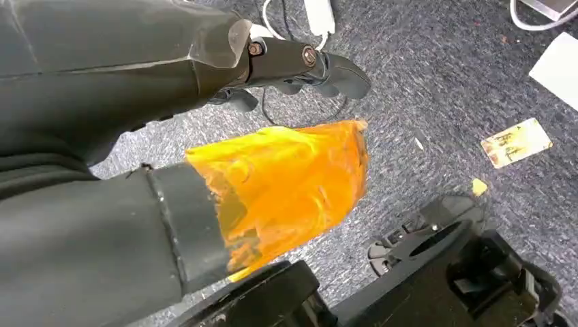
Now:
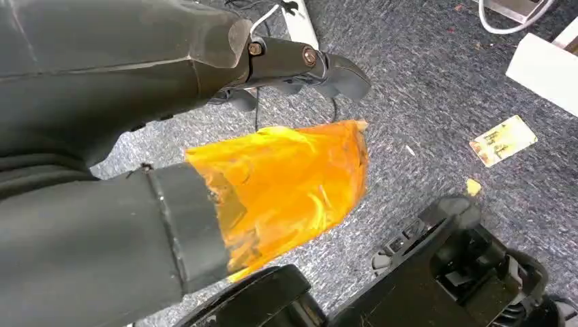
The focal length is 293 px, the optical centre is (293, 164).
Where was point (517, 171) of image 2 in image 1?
[526, 175]
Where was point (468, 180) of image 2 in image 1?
[475, 179]
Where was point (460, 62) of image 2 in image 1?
[482, 56]
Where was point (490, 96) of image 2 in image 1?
[509, 95]
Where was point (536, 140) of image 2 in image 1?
[550, 145]
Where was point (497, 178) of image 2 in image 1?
[504, 180]
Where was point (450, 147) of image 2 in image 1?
[460, 144]
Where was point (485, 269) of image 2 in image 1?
[500, 281]
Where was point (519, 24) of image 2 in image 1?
[551, 21]
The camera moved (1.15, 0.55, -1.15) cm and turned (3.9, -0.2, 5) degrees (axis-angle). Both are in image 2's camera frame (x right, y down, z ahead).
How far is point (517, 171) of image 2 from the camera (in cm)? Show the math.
Same point in image 1: (526, 175)
Lens distortion: small
Corrected for the turn = (526, 175) rotated by (-3.9, 0.2, -5) degrees = (529, 175)
Parallax in x = 529 - 517 = 12 px
Pixels from centre = 529 - 293 = 236 px
Depth = (focal length * move right - pixels from centre * move ahead) / parallax = (293 * 1.15 - 236 * (-1.15)) / 12 = (336.95 - (-271.4)) / 12 = 608.35 / 12 = 50.7 cm
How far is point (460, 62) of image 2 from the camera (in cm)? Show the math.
Same point in image 1: (482, 56)
Lens distortion: small
Corrected for the turn = (482, 56) rotated by (-3.9, 0.2, -5) degrees = (470, 62)
Parallax in x = 470 - 460 = 10 px
Pixels from centre = 470 - 293 = 177 px
Depth = (focal length * move right - pixels from centre * move ahead) / parallax = (293 * 1.15 - 177 * (-1.15)) / 10 = (336.95 - (-203.55)) / 10 = 540.5 / 10 = 54.0 cm
